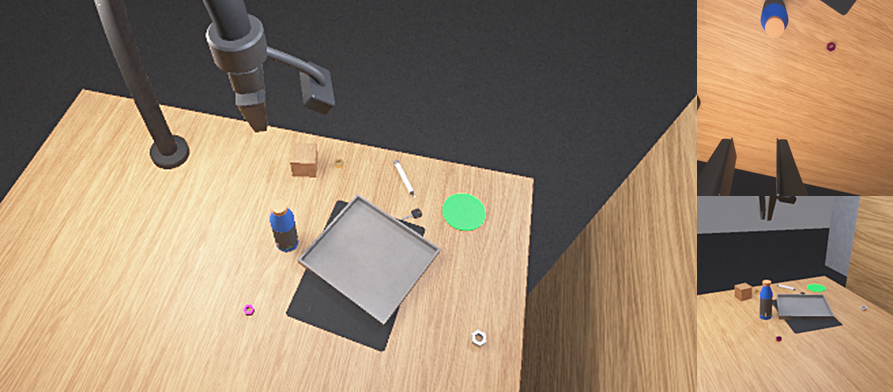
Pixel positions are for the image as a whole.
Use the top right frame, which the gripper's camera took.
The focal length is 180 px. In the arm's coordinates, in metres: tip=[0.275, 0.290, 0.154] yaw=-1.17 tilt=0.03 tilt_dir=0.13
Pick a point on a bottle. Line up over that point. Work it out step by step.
Bottle: pixel (774, 18)
Spot straight below the gripper: (766, 28)
Gap right in the image ~ 0.012 m
Gap up in the image ~ 0.015 m
Image right, in the arm's axes = (cos(yaw), sin(yaw)) = (cos(-1.17), sin(-1.17)) = (0.390, -0.921)
Image up, in the arm's axes = (-sin(yaw), cos(yaw)) = (0.921, 0.390)
Move = gap right * image right + gap up * image up = 0.012 * (0.390, -0.921) + 0.015 * (0.921, 0.390) = (0.018, -0.005) m
Target = tip + move = (0.275, 0.290) + (0.018, -0.005) = (0.293, 0.285) m
Length of the move = sqrt(0.018**2 + (-0.005)**2) = 0.019 m
Lined up before moving (within 0.02 m)? 0.019 < 0.02, so yes
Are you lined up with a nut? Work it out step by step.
Nut: pixel (831, 48)
Spot straight below the gripper: (766, 28)
Gap right in the image ~ 0.157 m
Gap up in the image ~ -0.091 m
Image right, in the arm's axes = (cos(yaw), sin(yaw)) = (cos(-1.17), sin(-1.17)) = (0.390, -0.921)
Image up, in the arm's axes = (-sin(yaw), cos(yaw)) = (0.921, 0.390)
Move = gap right * image right + gap up * image up = 0.157 * (0.390, -0.921) + (-0.091) * (0.921, 0.390) = (-0.023, -0.180) m
Target = tip + move = (0.275, 0.290) + (-0.023, -0.180) = (0.252, 0.110) m
Length of the move = sqrt((-0.023)**2 + (-0.180)**2) = 0.181 m
Lined up (within 0.02 m)? 0.181 >= 0.02, so no
